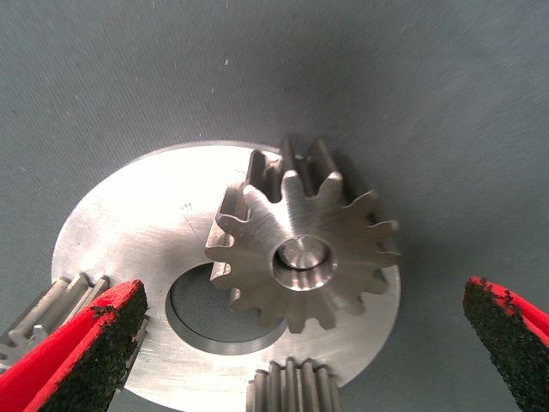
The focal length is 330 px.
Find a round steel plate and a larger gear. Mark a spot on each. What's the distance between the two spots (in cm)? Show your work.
Round steel plate: pixel (141, 225), depth ≈ 11.1 cm
Larger gear: pixel (298, 257), depth ≈ 8.9 cm
Difference in the image plane ≈ 5.2 cm
Depth difference = 11.1 − 8.9 = 2.2 cm
Distance = √(difference in the image plane² + depth difference²) = √(5.2² + 2.2²) = 5.6 cm
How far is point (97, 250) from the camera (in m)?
0.114
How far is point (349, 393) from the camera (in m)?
0.165
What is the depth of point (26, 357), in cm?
6.5
